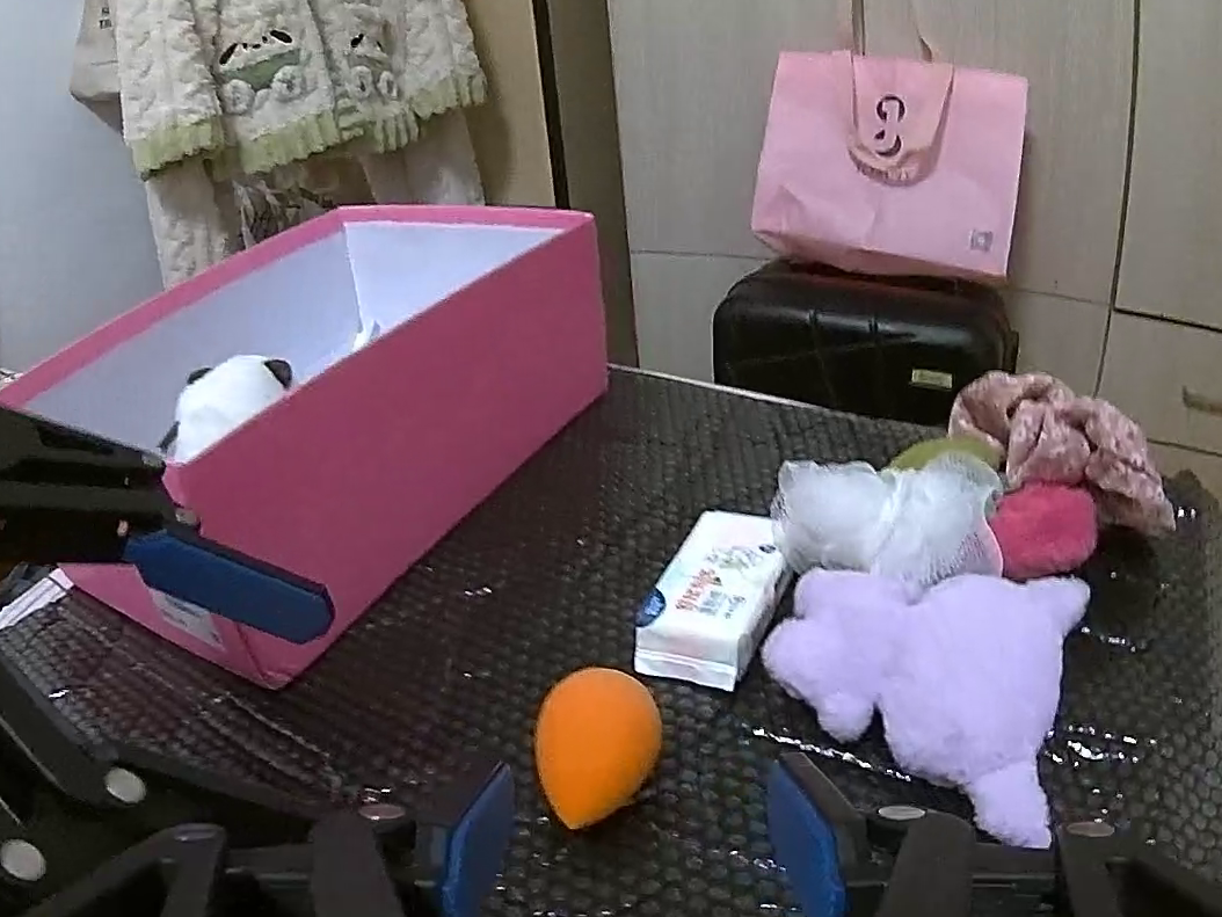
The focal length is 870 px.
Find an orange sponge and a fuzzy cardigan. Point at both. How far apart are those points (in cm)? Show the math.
Orange sponge: at (601, 723), depth ≈ 26.7 cm
Fuzzy cardigan: at (273, 33), depth ≈ 90.9 cm
Offset across the image ≈ 91.0 cm
Depth offset = 90.9 − 26.7 = 64.2 cm
Distance = √(offset across the image² + depth offset²) = √(91.0² + 64.2²) = 111.4 cm
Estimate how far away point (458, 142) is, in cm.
128.4
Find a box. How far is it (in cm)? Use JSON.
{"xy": [401, 426], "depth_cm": 36.1}
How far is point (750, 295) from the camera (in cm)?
101.3
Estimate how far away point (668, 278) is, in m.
1.241
